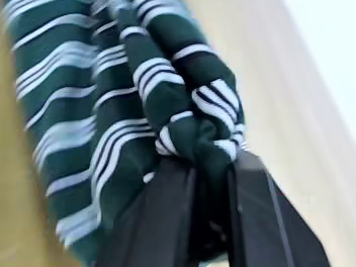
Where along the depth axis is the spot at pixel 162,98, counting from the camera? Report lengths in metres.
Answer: I'd say 0.094 m.
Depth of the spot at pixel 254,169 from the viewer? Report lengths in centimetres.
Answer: It's about 7.4 cm away.
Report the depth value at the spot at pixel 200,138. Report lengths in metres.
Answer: It's about 0.084 m away.
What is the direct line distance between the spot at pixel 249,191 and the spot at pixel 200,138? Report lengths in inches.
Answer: 0.9 in or so.
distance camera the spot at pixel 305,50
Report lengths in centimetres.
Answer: Around 69.7 cm.
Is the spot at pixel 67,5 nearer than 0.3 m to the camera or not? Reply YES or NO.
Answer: YES
